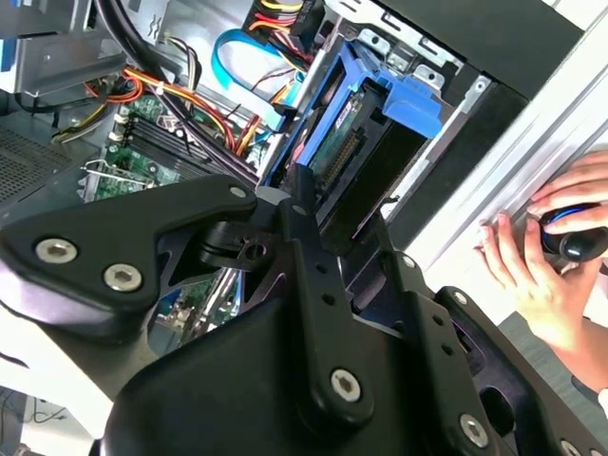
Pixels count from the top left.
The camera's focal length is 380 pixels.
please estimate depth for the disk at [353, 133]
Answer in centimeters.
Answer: Approx. 13.5 centimeters
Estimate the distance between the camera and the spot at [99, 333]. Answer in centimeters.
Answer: Approx. 6.4 centimeters
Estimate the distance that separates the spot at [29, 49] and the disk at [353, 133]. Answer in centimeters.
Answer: Approx. 20.4 centimeters
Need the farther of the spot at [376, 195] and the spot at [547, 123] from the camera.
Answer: The spot at [547, 123]
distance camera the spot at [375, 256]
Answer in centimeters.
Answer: Approx. 13.3 centimeters
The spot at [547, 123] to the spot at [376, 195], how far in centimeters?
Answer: Approx. 32.2 centimeters
